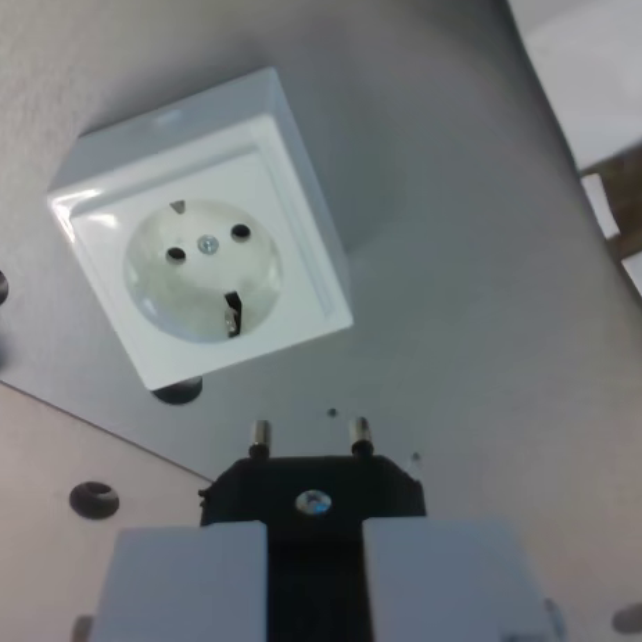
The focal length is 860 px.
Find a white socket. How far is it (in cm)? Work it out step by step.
Pixel: (187, 205)
Opposite edges: (153, 112), (244, 359)
Span in pixels = √((244 - 153)² + (359 - 112)²) = 263 px
Physical span ≈ 7.2 cm
Distance from the camera = focal length · physical span / span in pixels = 860 · 7.2 / 263 = 23.5 cm
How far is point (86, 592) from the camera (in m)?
0.330
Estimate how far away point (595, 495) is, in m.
0.309
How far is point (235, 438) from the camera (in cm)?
29.7
